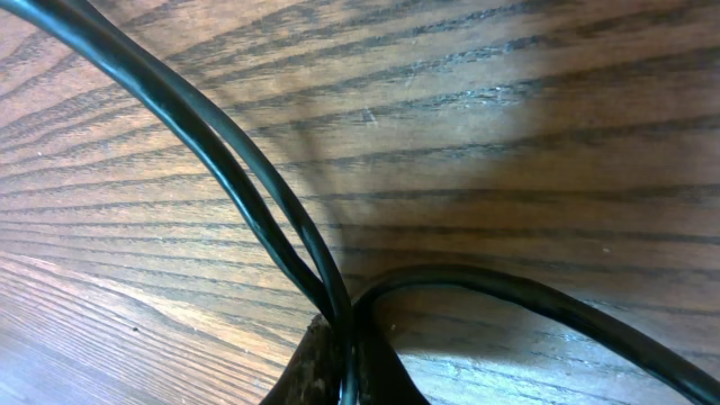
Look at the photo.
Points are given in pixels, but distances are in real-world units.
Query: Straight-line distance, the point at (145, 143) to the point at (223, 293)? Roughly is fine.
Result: 5 cm
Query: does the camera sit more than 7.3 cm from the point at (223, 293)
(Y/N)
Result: Y
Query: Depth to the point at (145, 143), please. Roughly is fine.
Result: 10 cm
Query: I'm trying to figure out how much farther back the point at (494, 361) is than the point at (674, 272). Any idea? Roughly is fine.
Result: 2 cm
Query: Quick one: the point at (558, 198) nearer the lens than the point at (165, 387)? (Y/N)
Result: Y
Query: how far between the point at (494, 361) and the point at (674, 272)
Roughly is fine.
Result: 4 cm
